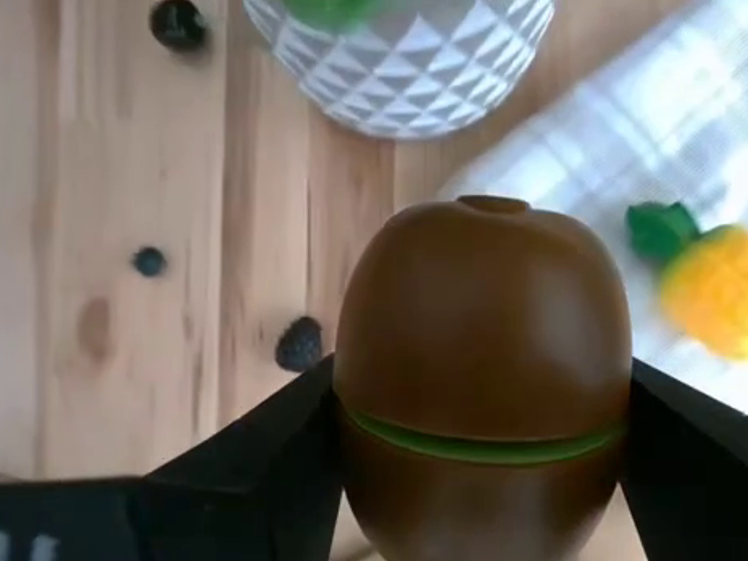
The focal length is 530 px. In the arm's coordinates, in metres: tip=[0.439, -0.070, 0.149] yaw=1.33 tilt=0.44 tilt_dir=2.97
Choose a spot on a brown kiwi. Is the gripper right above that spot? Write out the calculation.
Brown kiwi: at (481, 374)
Spot straight below the gripper: (483, 374)
Error right in the image ≈ -0.002 m
Error up in the image ≈ 0.004 m
Image right, in the arm's axes = (cos(yaw), sin(yaw)) = (cos(1.33), sin(1.33)) = (0.238, 0.971)
Image up, in the arm's axes = (-sin(yaw), cos(yaw)) = (-0.971, 0.238)
Move = error right · image right + error up · image up = -0.002 · (0.238, 0.971) + 0.004 · (-0.971, 0.238) = (-0.004, -0.001) m
New position = tip + move = (0.439, -0.070) + (-0.004, -0.001) = (0.435, -0.071) m
Distance to move = √((-0.004)² + (-0.001)²) = 0.004 m
Lined up (within 0.02 m)? 0.004 < 0.02, so yes
